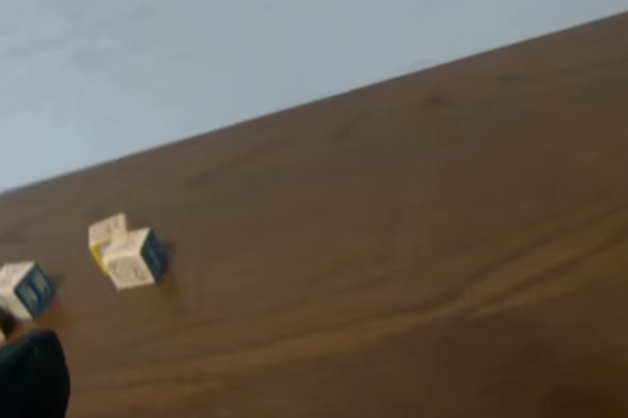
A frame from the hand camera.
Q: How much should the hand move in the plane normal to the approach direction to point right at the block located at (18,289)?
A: 234 mm to the left; 182 mm down.
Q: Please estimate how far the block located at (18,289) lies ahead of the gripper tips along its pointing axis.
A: 266 mm.
